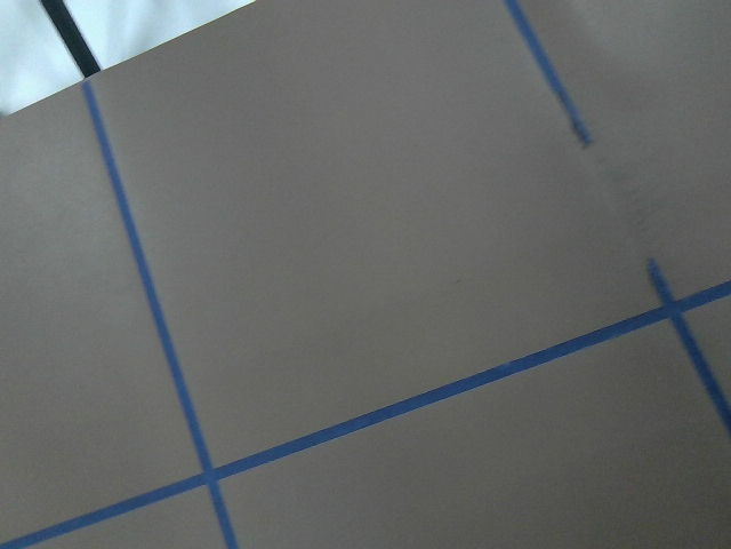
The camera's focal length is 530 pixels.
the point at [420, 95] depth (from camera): 46.8 centimetres
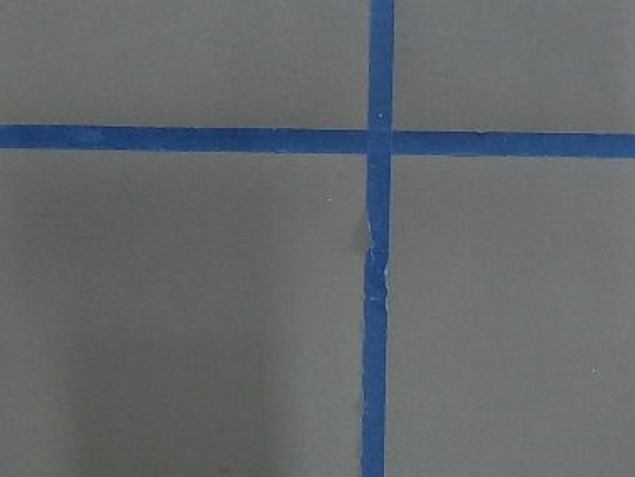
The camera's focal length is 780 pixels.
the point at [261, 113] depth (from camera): 32.5 centimetres
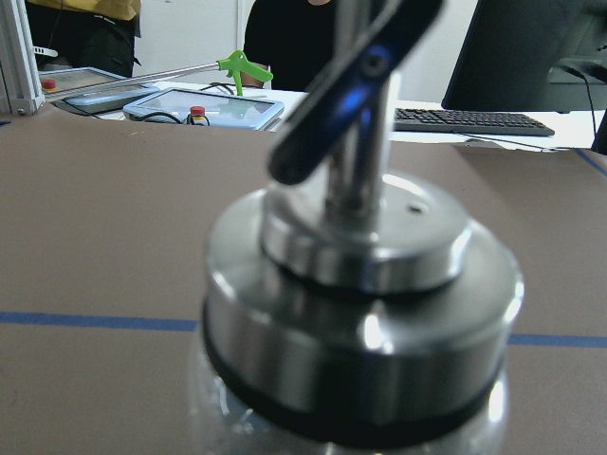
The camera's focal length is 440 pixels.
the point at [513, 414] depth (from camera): 24.5 centimetres
